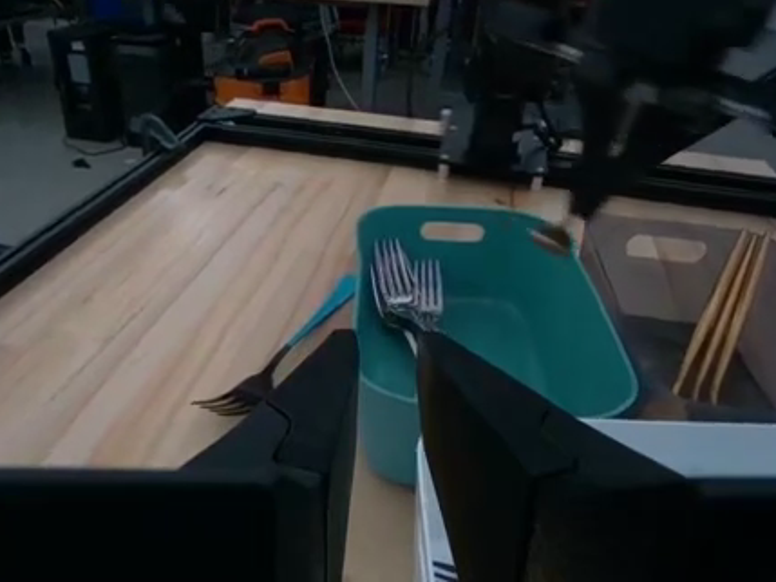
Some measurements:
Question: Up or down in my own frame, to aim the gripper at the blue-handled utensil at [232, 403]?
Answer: down

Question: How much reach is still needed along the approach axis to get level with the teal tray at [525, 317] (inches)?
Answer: 12.4 inches

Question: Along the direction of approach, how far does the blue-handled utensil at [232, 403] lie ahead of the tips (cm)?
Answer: 22.2 centimeters

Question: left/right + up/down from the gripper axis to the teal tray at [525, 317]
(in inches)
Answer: right by 5.1 inches, down by 5.5 inches

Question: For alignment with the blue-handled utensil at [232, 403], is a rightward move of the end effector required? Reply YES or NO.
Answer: NO

